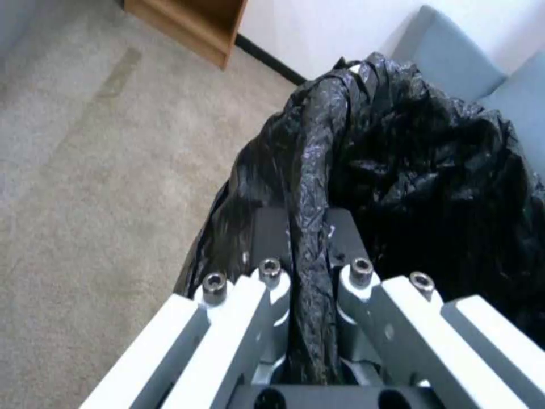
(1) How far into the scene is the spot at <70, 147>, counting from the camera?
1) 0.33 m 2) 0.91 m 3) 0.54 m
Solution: 3
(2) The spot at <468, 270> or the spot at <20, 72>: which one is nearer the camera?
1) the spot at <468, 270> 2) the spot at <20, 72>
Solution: 1
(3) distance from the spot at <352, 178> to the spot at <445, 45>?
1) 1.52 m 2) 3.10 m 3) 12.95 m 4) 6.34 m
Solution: 1
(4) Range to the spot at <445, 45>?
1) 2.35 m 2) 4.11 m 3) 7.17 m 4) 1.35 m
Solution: 4
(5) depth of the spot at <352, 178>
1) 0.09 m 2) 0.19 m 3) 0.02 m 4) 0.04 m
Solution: 2
